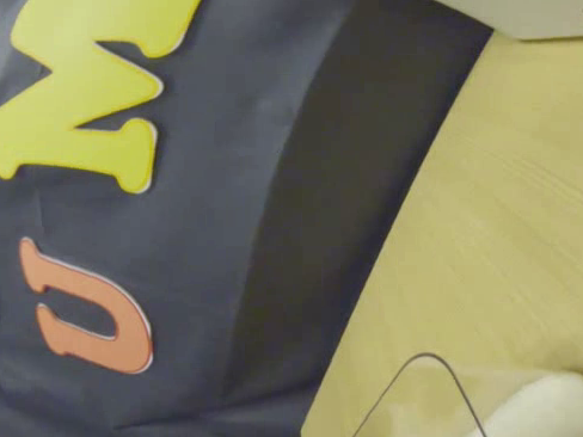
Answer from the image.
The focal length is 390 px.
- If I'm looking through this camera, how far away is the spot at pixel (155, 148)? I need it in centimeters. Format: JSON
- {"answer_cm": 48.1}
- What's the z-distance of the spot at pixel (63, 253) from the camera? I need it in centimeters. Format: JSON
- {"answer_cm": 56.2}
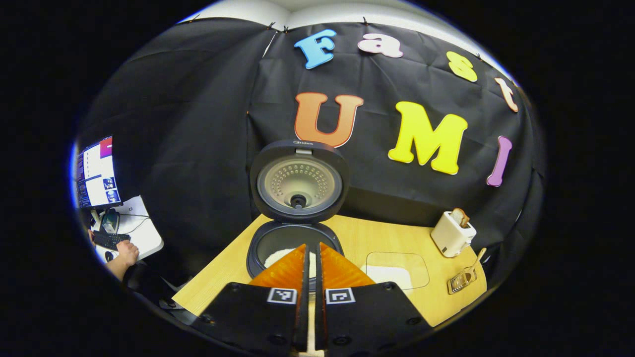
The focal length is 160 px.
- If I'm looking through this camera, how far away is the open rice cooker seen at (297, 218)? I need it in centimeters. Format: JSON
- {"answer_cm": 39.5}
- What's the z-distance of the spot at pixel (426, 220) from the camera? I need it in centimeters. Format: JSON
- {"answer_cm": 62.8}
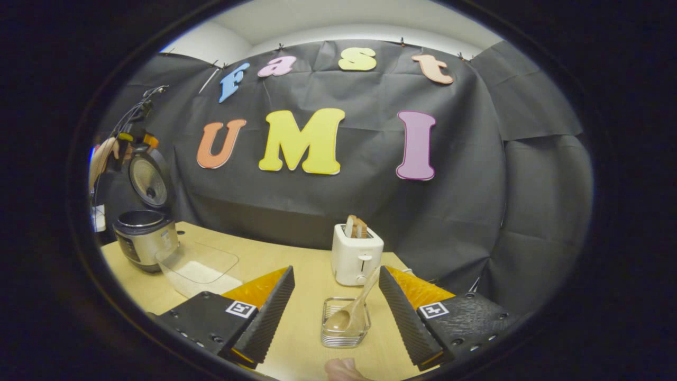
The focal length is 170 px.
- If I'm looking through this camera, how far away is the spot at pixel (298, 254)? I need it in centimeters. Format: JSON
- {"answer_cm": 64.8}
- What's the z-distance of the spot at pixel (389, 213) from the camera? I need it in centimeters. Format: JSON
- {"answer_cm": 64.8}
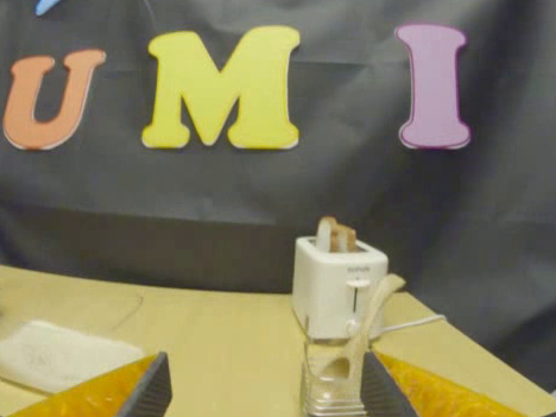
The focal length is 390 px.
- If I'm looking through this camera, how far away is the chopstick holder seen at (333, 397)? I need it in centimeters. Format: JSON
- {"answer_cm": 34.6}
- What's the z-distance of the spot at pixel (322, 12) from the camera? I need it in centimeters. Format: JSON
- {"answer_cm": 77.0}
